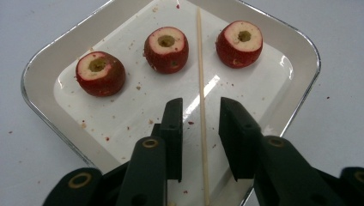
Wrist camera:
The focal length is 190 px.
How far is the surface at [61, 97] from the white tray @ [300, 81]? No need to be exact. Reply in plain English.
That's roughly 16 cm.
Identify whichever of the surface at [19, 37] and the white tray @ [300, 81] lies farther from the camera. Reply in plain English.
the surface at [19, 37]
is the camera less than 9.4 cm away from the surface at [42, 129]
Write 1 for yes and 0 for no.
0
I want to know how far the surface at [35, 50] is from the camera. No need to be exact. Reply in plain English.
14 cm.
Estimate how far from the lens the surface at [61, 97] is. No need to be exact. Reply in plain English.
13 cm, roughly.
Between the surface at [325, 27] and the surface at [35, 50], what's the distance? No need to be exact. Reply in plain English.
Straight line: 24 cm.
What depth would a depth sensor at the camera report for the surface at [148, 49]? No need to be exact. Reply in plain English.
12 cm, roughly.
